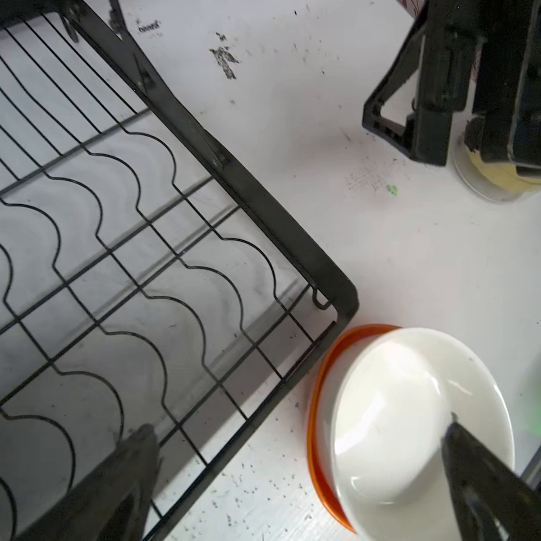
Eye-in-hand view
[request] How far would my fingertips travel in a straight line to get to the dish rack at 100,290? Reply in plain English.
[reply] Close to 19.6 cm.
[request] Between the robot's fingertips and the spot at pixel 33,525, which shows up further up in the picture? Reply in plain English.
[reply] The robot's fingertips are further up in the picture.
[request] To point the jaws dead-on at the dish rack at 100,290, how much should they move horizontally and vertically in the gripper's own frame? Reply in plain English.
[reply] It's 14.3 cm left and 2.8 cm down.
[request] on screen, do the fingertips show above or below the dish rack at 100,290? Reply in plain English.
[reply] In the photo, the fingertips are below the dish rack at 100,290.
